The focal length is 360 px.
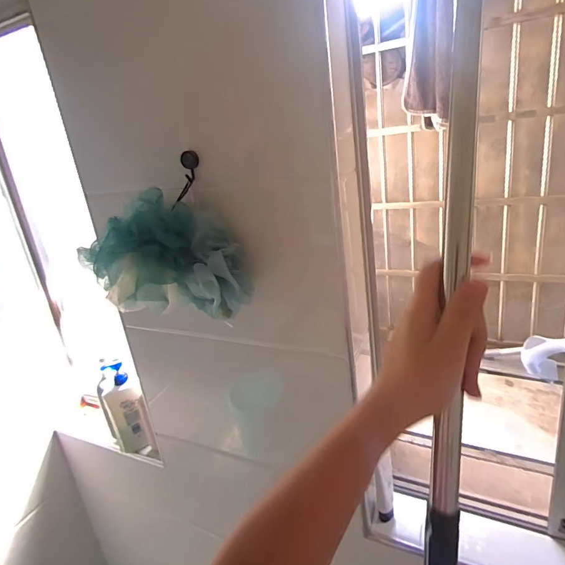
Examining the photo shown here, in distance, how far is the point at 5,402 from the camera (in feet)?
3.412

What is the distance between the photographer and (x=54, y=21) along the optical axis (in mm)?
661

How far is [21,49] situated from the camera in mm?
988

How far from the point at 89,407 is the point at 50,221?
623 mm

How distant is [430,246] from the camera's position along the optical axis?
4.532ft

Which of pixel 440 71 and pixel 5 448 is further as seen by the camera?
pixel 5 448

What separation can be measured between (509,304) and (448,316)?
4.232ft

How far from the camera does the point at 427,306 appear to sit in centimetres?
23.8

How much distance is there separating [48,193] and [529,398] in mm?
1613

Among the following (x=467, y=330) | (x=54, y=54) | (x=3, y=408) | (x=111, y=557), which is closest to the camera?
(x=467, y=330)

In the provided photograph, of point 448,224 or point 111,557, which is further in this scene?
point 111,557

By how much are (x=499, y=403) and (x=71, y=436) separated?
1.311m

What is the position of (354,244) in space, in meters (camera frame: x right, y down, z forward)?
(0.123, -0.068, 0.585)

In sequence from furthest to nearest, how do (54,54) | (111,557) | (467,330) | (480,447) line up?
(111,557) → (480,447) → (54,54) → (467,330)

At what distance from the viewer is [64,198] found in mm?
1212

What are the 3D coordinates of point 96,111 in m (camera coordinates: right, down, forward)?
(-0.407, -0.384, 0.777)

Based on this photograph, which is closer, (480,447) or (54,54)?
(54,54)

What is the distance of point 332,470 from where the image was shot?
25.4cm

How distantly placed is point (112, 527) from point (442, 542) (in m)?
1.417

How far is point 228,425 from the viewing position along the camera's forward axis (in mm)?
2204

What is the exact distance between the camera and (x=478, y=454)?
0.910m

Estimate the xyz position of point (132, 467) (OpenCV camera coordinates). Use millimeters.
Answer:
(-507, 620, 1334)

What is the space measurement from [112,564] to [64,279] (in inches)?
37.93
